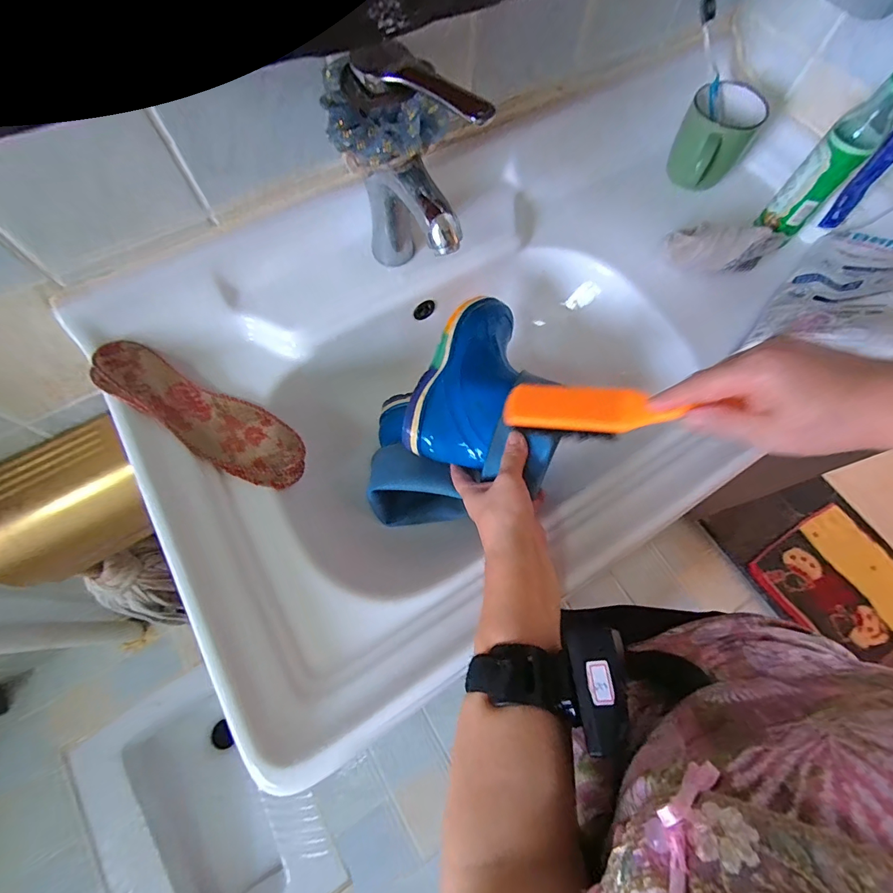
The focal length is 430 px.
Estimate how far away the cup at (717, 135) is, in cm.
55.1
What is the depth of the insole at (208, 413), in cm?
43.4
